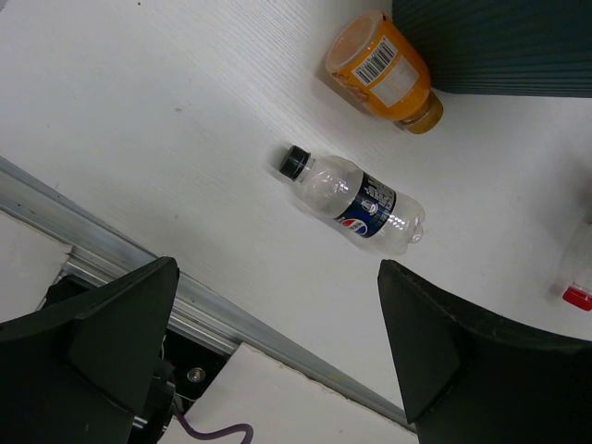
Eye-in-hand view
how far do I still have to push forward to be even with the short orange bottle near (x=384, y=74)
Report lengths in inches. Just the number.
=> 8.0
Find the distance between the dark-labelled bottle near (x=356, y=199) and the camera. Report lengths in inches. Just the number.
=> 13.4
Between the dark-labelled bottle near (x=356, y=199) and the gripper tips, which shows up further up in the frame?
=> the dark-labelled bottle near (x=356, y=199)
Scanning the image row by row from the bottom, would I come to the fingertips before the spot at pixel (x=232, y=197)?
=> yes
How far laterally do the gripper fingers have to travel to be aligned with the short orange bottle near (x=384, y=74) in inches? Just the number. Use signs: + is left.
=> -3.2
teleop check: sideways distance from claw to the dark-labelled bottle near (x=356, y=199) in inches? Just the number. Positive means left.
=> -2.7
